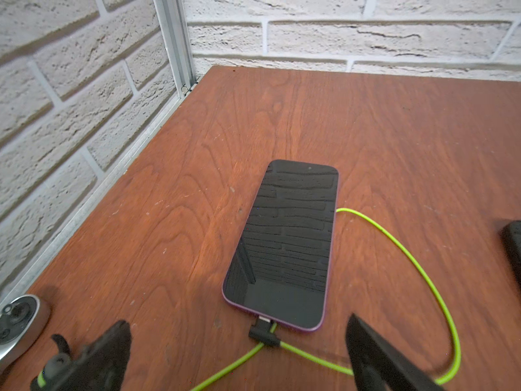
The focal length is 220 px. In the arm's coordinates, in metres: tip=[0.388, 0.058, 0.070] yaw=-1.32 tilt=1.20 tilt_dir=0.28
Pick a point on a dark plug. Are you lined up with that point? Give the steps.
Dark plug: at (265, 334)
Spot straight below the gripper: (246, 352)
Offset right in the picture ~ 0.013 m
Offset up in the picture ~ 0.009 m
Picture right, in the arm's axes = (cos(yaw), sin(yaw)) = (cos(-1.32), sin(-1.32)) = (0.248, -0.969)
Picture up, in the arm's axes = (-sin(yaw), cos(yaw)) = (0.969, 0.248)
Move = offset right * picture right + offset up * picture up = 0.013 * (0.248, -0.969) + 0.009 * (0.969, 0.248) = (0.012, -0.010) m
Goal = tip + move = (0.388, 0.058) + (0.012, -0.010) = (0.400, 0.048) m
Length of the move = sqrt(0.012**2 + (-0.010)**2) = 0.016 m
Lined up (within 0.02 m)? 0.016 < 0.02, so yes
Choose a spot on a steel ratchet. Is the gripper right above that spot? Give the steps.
Steel ratchet: at (13, 325)
Spot straight below the gripper: (246, 352)
Offset right in the picture ~ -0.157 m
Offset up in the picture ~ 0.014 m
Picture right, in the arm's axes = (cos(yaw), sin(yaw)) = (cos(-1.32), sin(-1.32)) = (0.248, -0.969)
Picture up, in the arm's axes = (-sin(yaw), cos(yaw)) = (0.969, 0.248)
Move = offset right * picture right + offset up * picture up = -0.157 * (0.248, -0.969) + 0.014 * (0.969, 0.248) = (-0.025, 0.156) m
Goal = tip + move = (0.388, 0.058) + (-0.025, 0.156) = (0.363, 0.214) m
Length of the move = sqrt((-0.025)**2 + 0.156**2) = 0.158 m
Lined up (within 0.02 m)? 0.158 >= 0.02, so no
